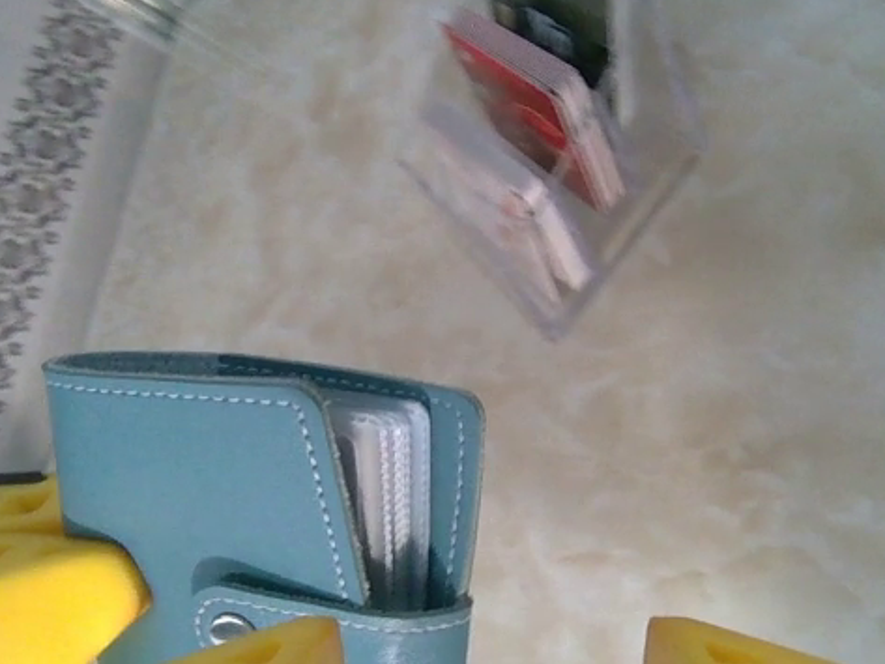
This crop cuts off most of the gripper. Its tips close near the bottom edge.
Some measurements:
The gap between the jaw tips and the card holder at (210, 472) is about 6.6 cm.
